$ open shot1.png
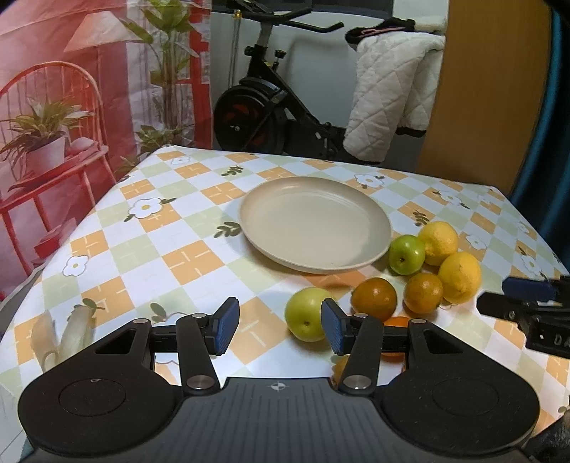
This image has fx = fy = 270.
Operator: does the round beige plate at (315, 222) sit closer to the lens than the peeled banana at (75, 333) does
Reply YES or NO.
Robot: NO
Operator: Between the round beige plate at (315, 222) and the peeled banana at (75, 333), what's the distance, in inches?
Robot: 12.4
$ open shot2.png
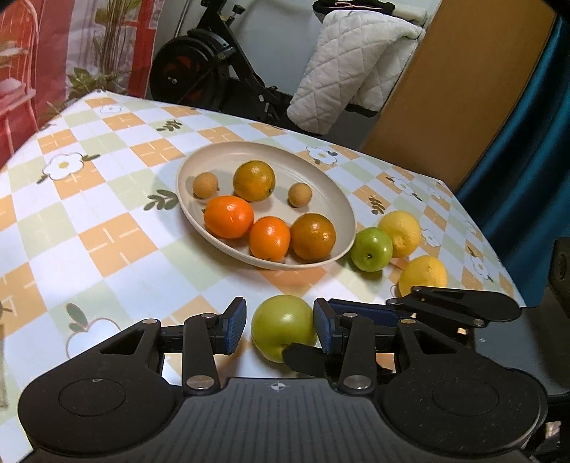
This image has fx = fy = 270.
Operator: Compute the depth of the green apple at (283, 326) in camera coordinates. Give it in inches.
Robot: 6.0
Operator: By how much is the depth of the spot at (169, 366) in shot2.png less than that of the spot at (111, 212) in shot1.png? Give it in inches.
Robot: 8.0
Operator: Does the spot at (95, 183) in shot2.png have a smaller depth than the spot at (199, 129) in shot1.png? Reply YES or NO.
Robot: YES
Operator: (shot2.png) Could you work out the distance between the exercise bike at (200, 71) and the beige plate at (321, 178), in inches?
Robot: 39.7
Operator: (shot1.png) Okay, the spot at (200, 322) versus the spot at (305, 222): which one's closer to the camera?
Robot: spot at (200, 322)
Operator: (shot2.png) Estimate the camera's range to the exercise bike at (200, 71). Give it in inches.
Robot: 38.2
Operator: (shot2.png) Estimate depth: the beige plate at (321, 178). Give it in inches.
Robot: 13.2
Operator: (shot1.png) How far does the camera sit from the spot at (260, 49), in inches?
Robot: 39.8
